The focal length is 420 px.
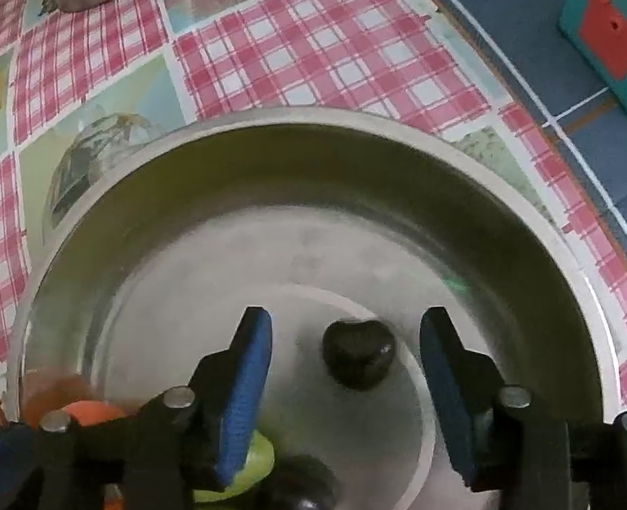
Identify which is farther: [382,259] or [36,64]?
[36,64]

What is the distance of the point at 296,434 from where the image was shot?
15.3 cm

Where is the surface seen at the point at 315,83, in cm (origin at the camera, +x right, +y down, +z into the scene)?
(0.0, -7.9, 18.3)

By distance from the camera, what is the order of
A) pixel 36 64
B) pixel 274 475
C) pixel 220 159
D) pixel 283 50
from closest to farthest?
pixel 274 475
pixel 220 159
pixel 283 50
pixel 36 64

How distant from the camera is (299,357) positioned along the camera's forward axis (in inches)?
6.25

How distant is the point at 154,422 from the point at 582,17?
0.227 meters

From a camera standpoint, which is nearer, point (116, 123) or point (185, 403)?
point (185, 403)

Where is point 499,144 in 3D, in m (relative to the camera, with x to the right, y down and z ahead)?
(0.079, -0.046, 0.162)

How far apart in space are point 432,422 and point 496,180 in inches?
3.56

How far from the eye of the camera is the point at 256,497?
0.423 ft

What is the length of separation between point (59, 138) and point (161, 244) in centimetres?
10.8

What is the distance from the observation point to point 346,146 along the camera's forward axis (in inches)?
5.70

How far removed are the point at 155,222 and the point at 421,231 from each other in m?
0.107

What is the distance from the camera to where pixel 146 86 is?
7.88 inches

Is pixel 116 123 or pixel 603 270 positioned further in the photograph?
pixel 116 123

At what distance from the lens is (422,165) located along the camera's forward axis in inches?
5.35

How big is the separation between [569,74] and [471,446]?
18.4 cm

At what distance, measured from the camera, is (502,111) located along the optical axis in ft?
0.543

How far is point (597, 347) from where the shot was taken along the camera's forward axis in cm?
10.9

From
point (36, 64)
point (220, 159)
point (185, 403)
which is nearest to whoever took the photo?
point (185, 403)

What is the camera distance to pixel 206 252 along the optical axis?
171 mm

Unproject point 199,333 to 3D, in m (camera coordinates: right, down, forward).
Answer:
(-0.047, 0.033, 0.167)

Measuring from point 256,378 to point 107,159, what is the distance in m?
0.150
